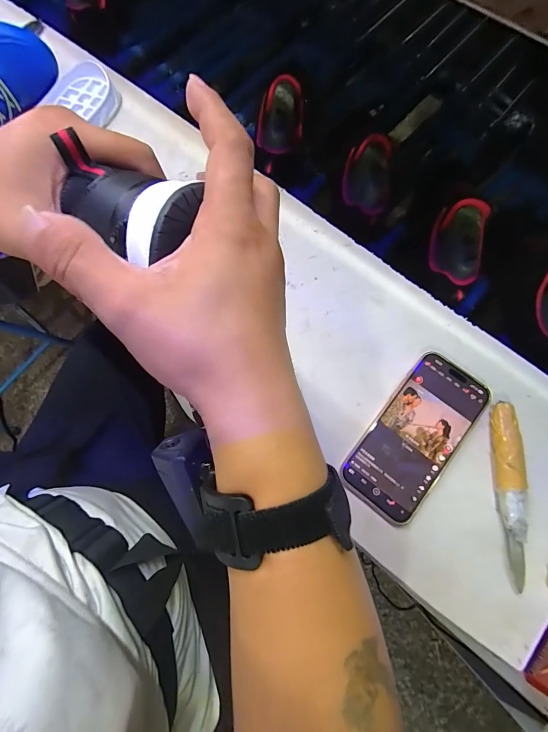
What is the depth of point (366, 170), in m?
0.404
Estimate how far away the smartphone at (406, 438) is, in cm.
34.7
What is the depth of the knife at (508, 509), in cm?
32.2
